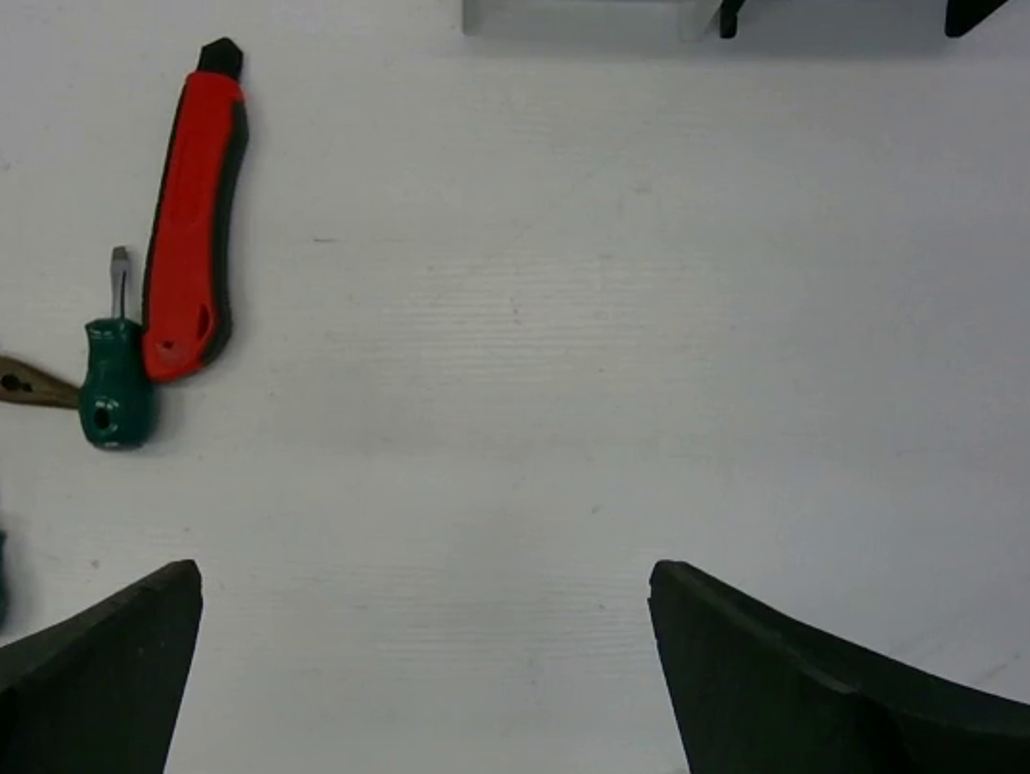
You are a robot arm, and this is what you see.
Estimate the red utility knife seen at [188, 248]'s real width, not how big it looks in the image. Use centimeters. 3.2 centimeters
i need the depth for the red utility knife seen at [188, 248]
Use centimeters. 33.5 centimeters
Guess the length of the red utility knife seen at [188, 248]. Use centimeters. 15.4 centimeters
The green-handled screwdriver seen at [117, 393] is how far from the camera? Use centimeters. 33.2 centimeters
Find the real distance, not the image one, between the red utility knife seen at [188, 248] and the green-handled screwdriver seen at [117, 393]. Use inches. 2.8 inches
